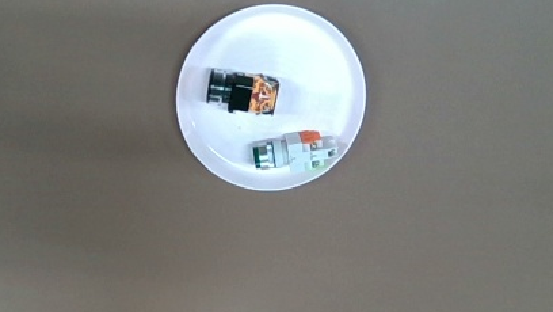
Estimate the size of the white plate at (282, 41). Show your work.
True span ≈ 18.5 cm
Opposite edges: (176, 98), (365, 98)
Apparent span = 365 - 176 = 189 px
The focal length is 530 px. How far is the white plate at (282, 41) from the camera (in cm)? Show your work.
Depth = focal length * true span / apparent span = 530 * 18.5 / 189 = 51.9 cm
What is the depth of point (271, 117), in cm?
53.4
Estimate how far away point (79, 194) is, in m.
0.580
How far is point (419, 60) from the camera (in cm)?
50.9
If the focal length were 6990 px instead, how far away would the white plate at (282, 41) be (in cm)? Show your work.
Depth = focal length * true span / apparent span = 6990 * 18.5 / 189 = 684.2 cm
